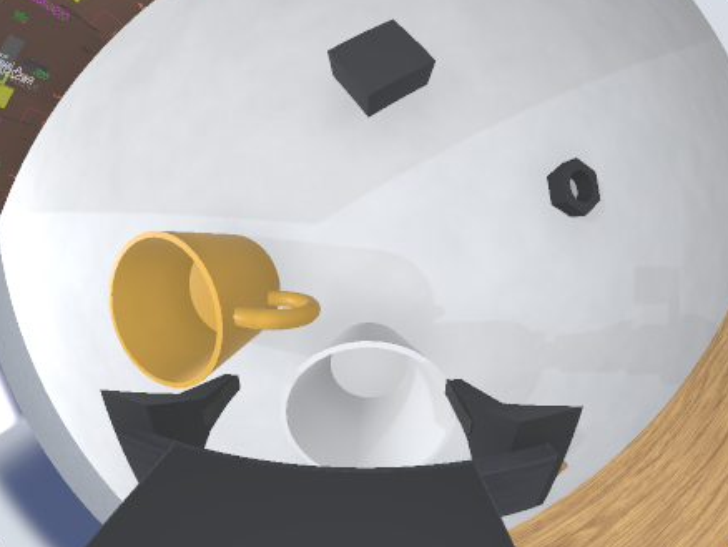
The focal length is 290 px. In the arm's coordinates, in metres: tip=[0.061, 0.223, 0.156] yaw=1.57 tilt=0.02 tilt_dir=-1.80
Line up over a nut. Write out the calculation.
Nut: at (582, 185)
Going straight down, the gripper lands at: (351, 334)
Gap right in the picture ≈ 0.182 m
Gap up in the picture ≈ 0.108 m
Picture right, in the arm's axes = (cos(yaw), sin(yaw)) = (cos(1.57), sin(1.57)) = (0.001, 1.000)
Picture up, in the arm's axes = (-sin(yaw), cos(yaw)) = (-1.000, 0.001)
Move = gap right · picture right + gap up · picture up = 0.182 · (0.001, 1.000) + 0.108 · (-1.000, 0.001) = (-0.108, 0.182) m
Goal = tip + move = (0.061, 0.223) + (-0.108, 0.182) = (-0.047, 0.405) m
Length of the move = √((-0.108)² + 0.182²) = 0.212 m
Already lined up (within 0.02 m)? 0.212 ≥ 0.02, so no
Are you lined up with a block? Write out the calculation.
Block: at (381, 67)
Going straight down, the gripper lands at: (351, 334)
Gap right in the picture ≈ 0.020 m
Gap up in the picture ≈ 0.171 m
Picture right, in the arm's axes = (cos(yaw), sin(yaw)) = (cos(1.57), sin(1.57)) = (0.001, 1.000)
Picture up, in the arm's axes = (-sin(yaw), cos(yaw)) = (-1.000, 0.001)
Move = gap right · picture right + gap up · picture up = 0.020 · (0.001, 1.000) + 0.171 · (-1.000, 0.001) = (-0.171, 0.020) m
Goal = tip + move = (0.061, 0.223) + (-0.171, 0.020) = (-0.110, 0.243) m
Length of the move = √((-0.171)² + 0.020²) = 0.172 m
Lined up (within 0.02 m)? 0.172 ≥ 0.02, so no
